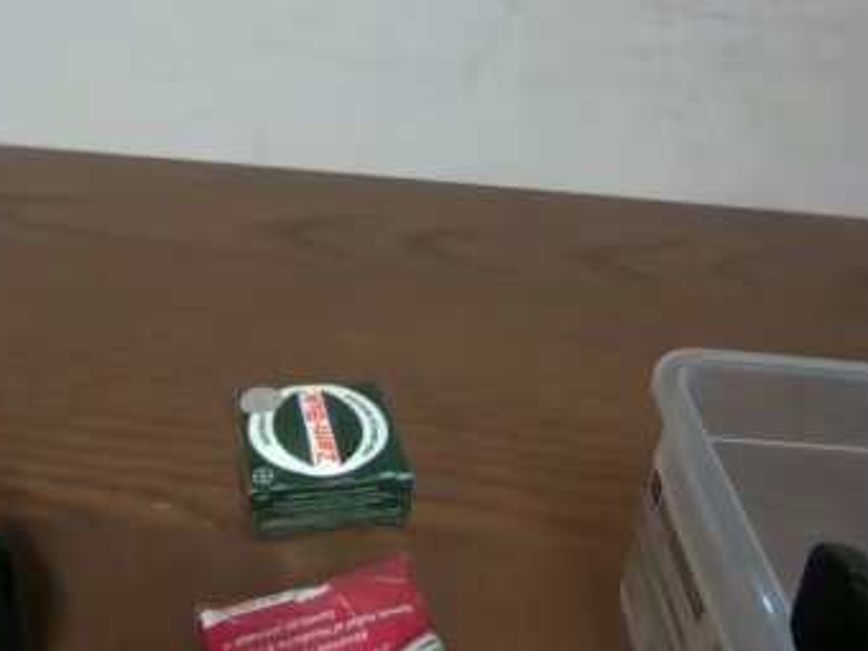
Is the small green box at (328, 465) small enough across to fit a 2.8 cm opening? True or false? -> false
